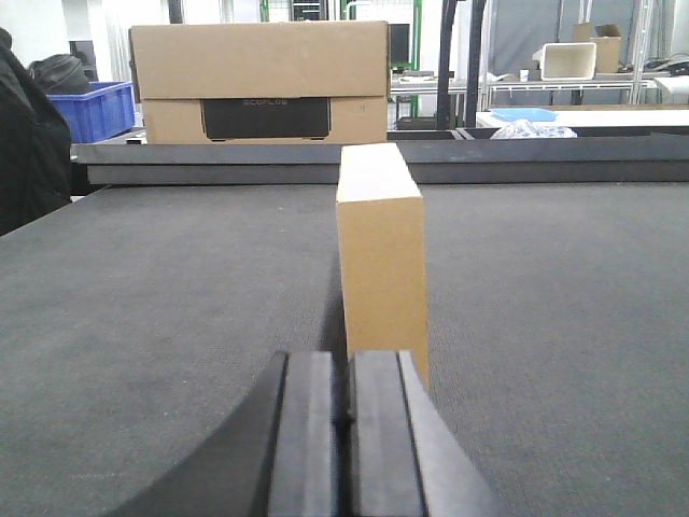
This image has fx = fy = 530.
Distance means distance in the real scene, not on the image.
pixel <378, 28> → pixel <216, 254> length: 53.0 cm
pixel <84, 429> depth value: 36.0 cm
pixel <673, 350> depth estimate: 43.5 cm
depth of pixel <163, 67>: 97.8 cm
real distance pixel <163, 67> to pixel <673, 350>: 89.3 cm
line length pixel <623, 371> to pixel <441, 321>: 14.8 cm
